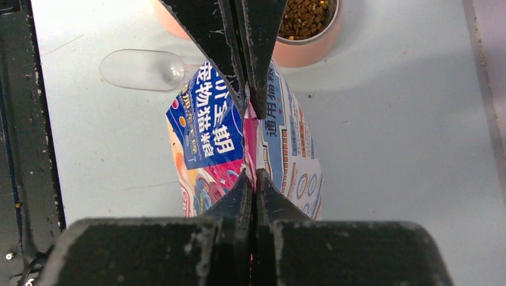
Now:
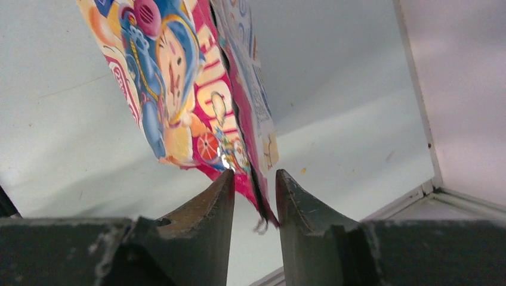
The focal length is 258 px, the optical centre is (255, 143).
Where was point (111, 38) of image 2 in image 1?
[187, 180]
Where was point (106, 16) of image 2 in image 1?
[187, 169]
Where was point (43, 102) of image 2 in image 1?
[124, 193]
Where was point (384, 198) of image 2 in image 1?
out of view
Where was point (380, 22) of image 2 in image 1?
[474, 173]
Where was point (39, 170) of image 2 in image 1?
hidden
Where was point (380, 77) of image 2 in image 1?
[468, 235]
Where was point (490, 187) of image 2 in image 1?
out of view
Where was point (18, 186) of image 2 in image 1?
hidden
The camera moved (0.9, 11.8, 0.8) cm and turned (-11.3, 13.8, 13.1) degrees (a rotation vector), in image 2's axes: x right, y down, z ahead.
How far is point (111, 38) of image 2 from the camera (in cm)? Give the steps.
In image 1: (187, 180)
Lens distortion: small
Corrected for the turn = (187, 180) rotated by (11.3, -13.8, -13.1) degrees = (122, 153)
Parallax in y = 153 - 38 = 115 px
Pixels from centre = 153 - 143 = 10 px
Depth = (focal length * move down - pixels from centre * move ahead) / parallax = (258 * 11.8 - 10 * 0.8) / 115 = (3044.4 - 8) / 115 = 3036.4 / 115 = 26.4 cm
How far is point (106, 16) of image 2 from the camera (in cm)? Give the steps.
In image 1: (187, 169)
Lens distortion: small
Corrected for the turn = (187, 169) rotated by (11.3, -13.8, -13.1) degrees = (118, 142)
Parallax in y = 142 - 16 = 126 px
Pixels from centre = 142 - 143 = -1 px
Depth = (focal length * move down - pixels from centre * move ahead) / parallax = (258 * 11.8 - (-1) * 0.8) / 126 = (3044.4 - (-0.8)) / 126 = 3045.2 / 126 = 24.2 cm
